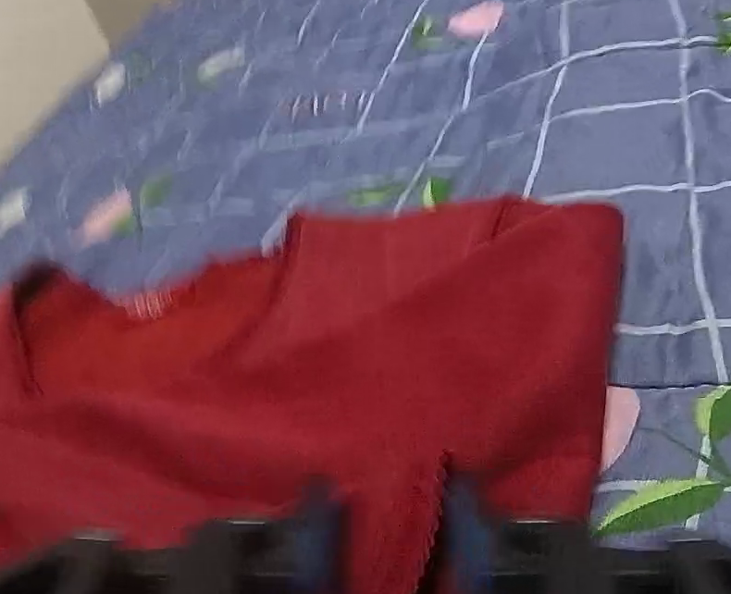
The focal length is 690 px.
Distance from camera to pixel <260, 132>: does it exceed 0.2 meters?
Yes.
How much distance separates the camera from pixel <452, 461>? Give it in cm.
About 16.9 centimeters.
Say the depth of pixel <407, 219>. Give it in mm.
About 282 millimeters.
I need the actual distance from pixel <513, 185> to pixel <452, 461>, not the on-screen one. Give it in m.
About 0.158 meters.
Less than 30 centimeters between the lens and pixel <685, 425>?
Yes.
